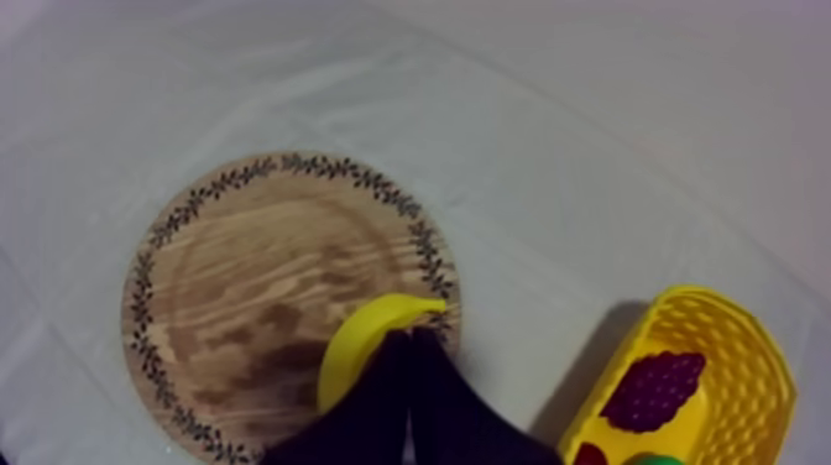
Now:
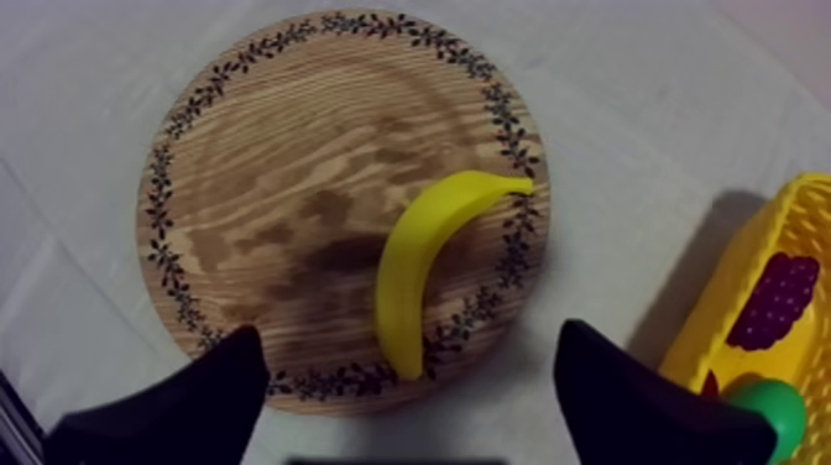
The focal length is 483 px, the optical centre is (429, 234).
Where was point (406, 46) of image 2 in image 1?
[349, 186]
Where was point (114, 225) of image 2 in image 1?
[101, 315]
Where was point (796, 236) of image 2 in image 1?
[683, 336]
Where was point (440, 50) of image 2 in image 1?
[377, 191]
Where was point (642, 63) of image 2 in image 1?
[548, 198]
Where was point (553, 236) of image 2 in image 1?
[464, 345]
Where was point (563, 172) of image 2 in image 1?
[473, 293]
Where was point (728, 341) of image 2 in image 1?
[619, 426]
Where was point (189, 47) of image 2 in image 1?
[170, 169]
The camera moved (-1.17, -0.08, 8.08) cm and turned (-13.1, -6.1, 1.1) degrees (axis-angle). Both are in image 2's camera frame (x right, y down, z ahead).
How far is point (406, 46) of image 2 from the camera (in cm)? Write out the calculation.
In image 1: (349, 186)
Lens distortion: too large to triangulate
Estimated depth ≈ 34.8 cm
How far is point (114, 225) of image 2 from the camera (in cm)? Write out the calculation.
In image 1: (101, 315)
Lens distortion: too large to triangulate
Estimated depth ≈ 32.1 cm
